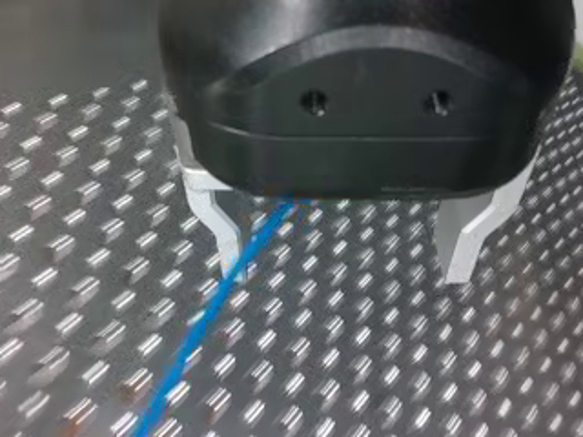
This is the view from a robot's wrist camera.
Need the camera-distance difference: pixel (461, 288) minus pixel (409, 166).
Answer:
Close to 18.6 cm.
Compute the norm of the vector from pixel (235, 306) to pixel (110, 244).
Answer:
5.5 cm or so.
Pixel (235, 306) nearer to the lens than pixel (172, 135)? (Y/N)
Answer:
Y
Of pixel (574, 204) and pixel (137, 297), which lies nearer to the camera?
Answer:
Pixel (137, 297) is the nearer one.
